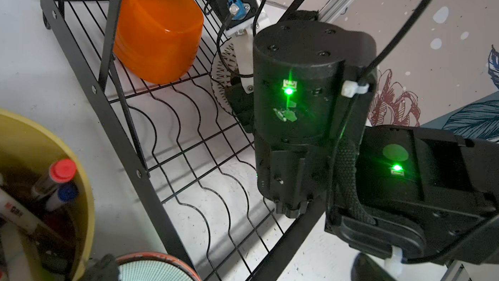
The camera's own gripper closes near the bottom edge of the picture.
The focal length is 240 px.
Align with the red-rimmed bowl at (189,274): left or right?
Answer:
left
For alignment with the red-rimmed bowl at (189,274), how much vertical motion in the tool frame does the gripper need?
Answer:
down: 97 millimetres
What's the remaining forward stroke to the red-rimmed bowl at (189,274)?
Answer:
61 millimetres
